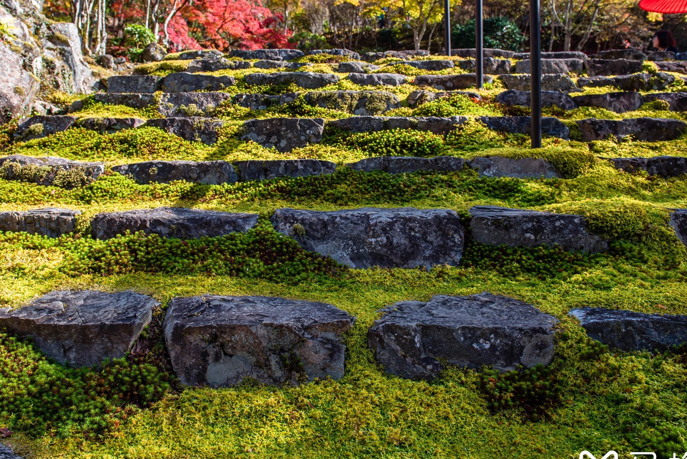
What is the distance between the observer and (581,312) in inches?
104

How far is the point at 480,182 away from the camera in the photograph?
4015 millimetres

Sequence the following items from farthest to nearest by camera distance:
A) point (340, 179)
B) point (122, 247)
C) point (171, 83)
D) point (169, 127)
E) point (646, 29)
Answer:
1. point (646, 29)
2. point (171, 83)
3. point (169, 127)
4. point (340, 179)
5. point (122, 247)

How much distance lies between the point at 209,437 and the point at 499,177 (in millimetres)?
3125

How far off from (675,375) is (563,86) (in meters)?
4.42

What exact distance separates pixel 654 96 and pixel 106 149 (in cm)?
606

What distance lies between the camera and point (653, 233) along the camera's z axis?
3291mm

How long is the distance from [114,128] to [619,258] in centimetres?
480

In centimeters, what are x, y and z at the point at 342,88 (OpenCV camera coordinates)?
(-1, -179, 586)

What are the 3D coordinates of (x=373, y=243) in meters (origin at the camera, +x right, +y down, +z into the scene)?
(0.20, 0.09, 3.28)

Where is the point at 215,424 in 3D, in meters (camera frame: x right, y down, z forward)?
(-0.60, 0.90, 2.17)

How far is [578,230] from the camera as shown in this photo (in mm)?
3298

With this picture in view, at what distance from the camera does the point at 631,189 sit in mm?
4009

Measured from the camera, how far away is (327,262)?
10.5ft

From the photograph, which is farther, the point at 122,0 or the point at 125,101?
the point at 122,0

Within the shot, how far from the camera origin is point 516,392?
2341 millimetres

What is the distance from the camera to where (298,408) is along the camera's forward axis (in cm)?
227

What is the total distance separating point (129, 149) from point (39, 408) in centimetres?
302

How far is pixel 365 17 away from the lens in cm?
1646

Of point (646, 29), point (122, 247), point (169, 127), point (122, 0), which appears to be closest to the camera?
point (122, 247)

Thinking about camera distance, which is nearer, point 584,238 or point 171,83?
point 584,238

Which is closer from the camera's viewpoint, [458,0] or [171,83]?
[171,83]

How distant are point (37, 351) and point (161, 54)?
7417mm
